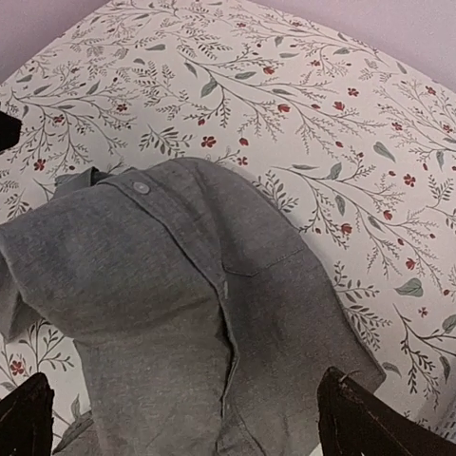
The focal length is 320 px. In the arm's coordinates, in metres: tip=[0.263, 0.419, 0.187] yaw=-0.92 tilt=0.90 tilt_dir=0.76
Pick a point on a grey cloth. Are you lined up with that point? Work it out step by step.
Grey cloth: pixel (199, 311)
Going straight down, the gripper lands at: (208, 381)
Error right in the picture ≈ -0.003 m
Error up in the picture ≈ 0.044 m
Picture right, in the arm's axes = (cos(yaw), sin(yaw)) = (cos(-0.92), sin(-0.92)) = (0.606, -0.796)
Picture up, in the arm's axes = (-sin(yaw), cos(yaw)) = (0.796, 0.606)
Move = error right · picture right + error up · picture up = -0.003 · (0.606, -0.796) + 0.044 · (0.796, 0.606) = (0.033, 0.029) m
Target = tip + move = (0.263, 0.419) + (0.033, 0.029) = (0.296, 0.448) m
Distance to move = √(0.033² + 0.029²) = 0.044 m
Lined up (within 0.02 m)? 0.044 ≥ 0.02, so no
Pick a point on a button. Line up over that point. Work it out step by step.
Button: pixel (140, 187)
Going straight down, the gripper lands at: (208, 381)
Error right in the picture ≈ -0.038 m
Error up in the picture ≈ 0.126 m
Picture right, in the arm's axes = (cos(yaw), sin(yaw)) = (cos(-0.92), sin(-0.92)) = (0.606, -0.796)
Picture up, in the arm's axes = (-sin(yaw), cos(yaw)) = (0.796, 0.606)
Move = error right · picture right + error up · picture up = -0.038 · (0.606, -0.796) + 0.126 · (0.796, 0.606) = (0.077, 0.107) m
Target = tip + move = (0.263, 0.419) + (0.077, 0.107) = (0.340, 0.526) m
Distance to move = √(0.077² + 0.107²) = 0.132 m
Lined up already (within 0.02 m)? 0.132 ≥ 0.02, so no
